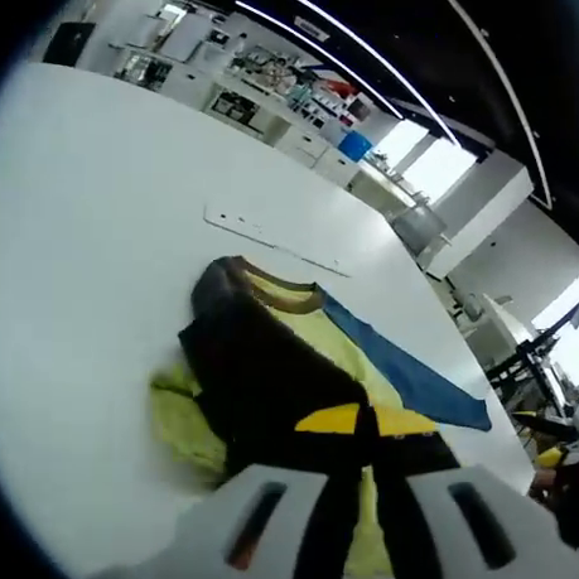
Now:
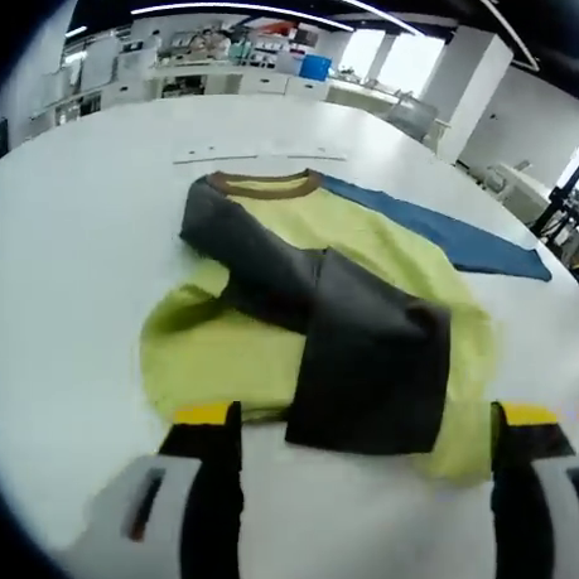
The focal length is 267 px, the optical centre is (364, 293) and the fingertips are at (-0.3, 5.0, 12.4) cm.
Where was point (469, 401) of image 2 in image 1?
[373, 534]
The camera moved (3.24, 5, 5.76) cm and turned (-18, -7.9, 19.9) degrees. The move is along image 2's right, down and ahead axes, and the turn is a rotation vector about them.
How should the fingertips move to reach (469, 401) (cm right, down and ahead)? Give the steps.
In image 1: (373, 534)
Lens distortion: too large to triangulate
Estimated depth ≈ 14.1 cm
Right of the camera ≈ 6.3 cm
Down from the camera ≈ 6.5 cm
From the fingertips = (right, down, depth) - fingertips = (6.3, 6.5, 14.1) - (-0.3, 5.0, 12.4) = (6.6, 1.5, 1.7) cm
Between the fingers? no
